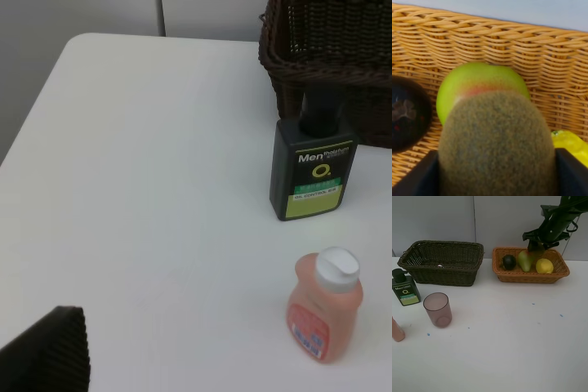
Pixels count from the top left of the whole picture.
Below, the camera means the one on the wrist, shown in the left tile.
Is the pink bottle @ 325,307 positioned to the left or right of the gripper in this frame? right
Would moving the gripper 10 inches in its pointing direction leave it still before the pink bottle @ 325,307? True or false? False.
